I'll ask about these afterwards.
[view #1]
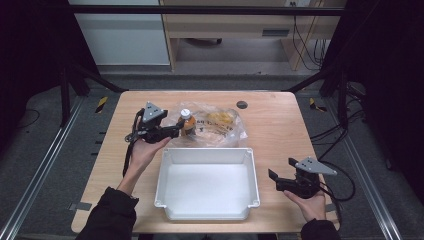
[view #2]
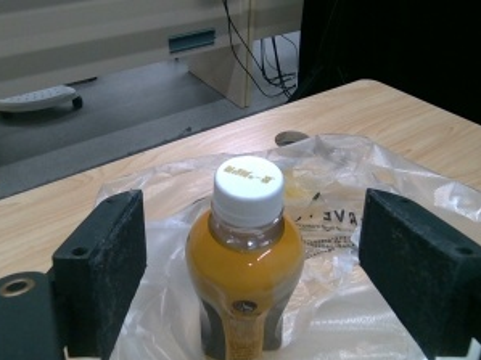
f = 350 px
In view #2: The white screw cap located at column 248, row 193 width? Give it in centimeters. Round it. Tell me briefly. Maybe 3 cm.
